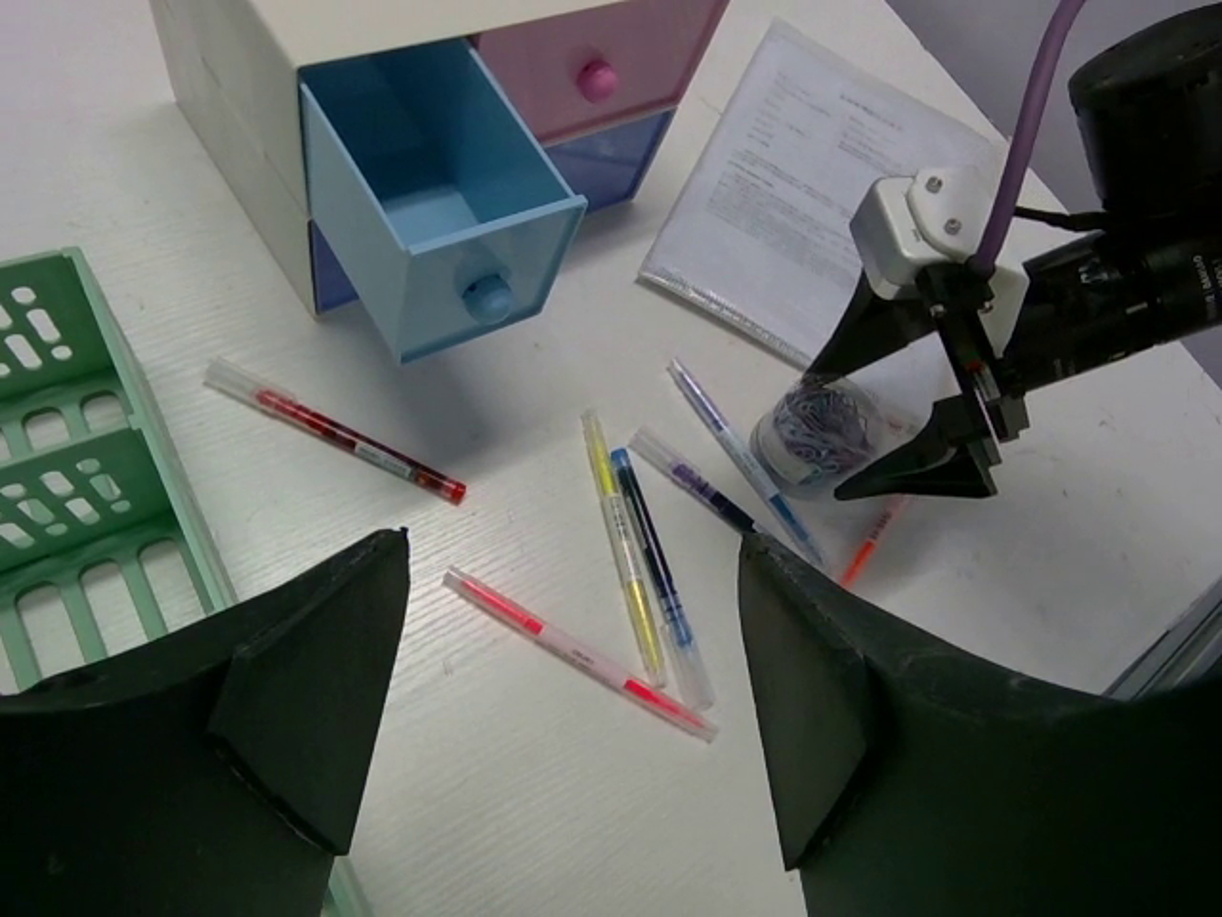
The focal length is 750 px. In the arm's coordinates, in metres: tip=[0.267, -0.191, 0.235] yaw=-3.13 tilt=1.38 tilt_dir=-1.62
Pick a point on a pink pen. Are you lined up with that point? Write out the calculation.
Pink pen: at (468, 587)
Where the gripper would land if it went straight down: (439, 721)
Gap right in the image ≈ 0.007 m
Gap up in the image ≈ 0.061 m
Image right, in the arm's axes = (cos(yaw), sin(yaw)) = (cos(-3.13), sin(-3.13)) = (-1.000, -0.012)
Image up, in the arm's axes = (-sin(yaw), cos(yaw)) = (0.012, -1.000)
Move = gap right · image right + gap up · image up = 0.007 · (-1.000, -0.012) + 0.061 · (0.012, -1.000) = (-0.006, -0.061) m
New position = tip + move = (0.267, -0.191) + (-0.006, -0.061) = (0.261, -0.252) m
Length of the move = √((-0.006)² + (-0.061)²) = 0.061 m
Lined up (within 0.02 m)? 0.061 ≥ 0.02, so no
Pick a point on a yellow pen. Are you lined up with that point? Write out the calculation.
Yellow pen: at (631, 564)
Where the gripper would land if it went straight down: (439, 721)
Gap right in the image ≈ 0.089 m
Gap up in the image ≈ 0.081 m
Image right, in the arm's axes = (cos(yaw), sin(yaw)) = (cos(-3.13), sin(-3.13)) = (-1.000, -0.012)
Image up, in the arm's axes = (-sin(yaw), cos(yaw)) = (0.012, -1.000)
Move = gap right · image right + gap up · image up = 0.089 · (-1.000, -0.012) + 0.081 · (0.012, -1.000) = (-0.088, -0.082) m
New position = tip + move = (0.267, -0.191) + (-0.088, -0.082) = (0.179, -0.273) m
Length of the move = √((-0.088)² + (-0.082)²) = 0.120 m
Lined up (within 0.02 m)? 0.120 ≥ 0.02, so no
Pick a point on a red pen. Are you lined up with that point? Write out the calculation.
Red pen: at (222, 377)
Where the gripper would land if it went straight down: (439, 721)
Gap right in the image ≈ -0.124 m
Gap up in the image ≈ 0.154 m
Image right, in the arm's axes = (cos(yaw), sin(yaw)) = (cos(-3.13), sin(-3.13)) = (-1.000, -0.012)
Image up, in the arm's axes = (-sin(yaw), cos(yaw)) = (0.012, -1.000)
Move = gap right · image right + gap up · image up = -0.124 · (-1.000, -0.012) + 0.154 · (0.012, -1.000) = (0.126, -0.153) m
New position = tip + move = (0.267, -0.191) + (0.126, -0.153) = (0.393, -0.344) m
Length of the move = √(0.126² + (-0.153)²) = 0.198 m
Lined up (within 0.02 m)? 0.198 ≥ 0.02, so no
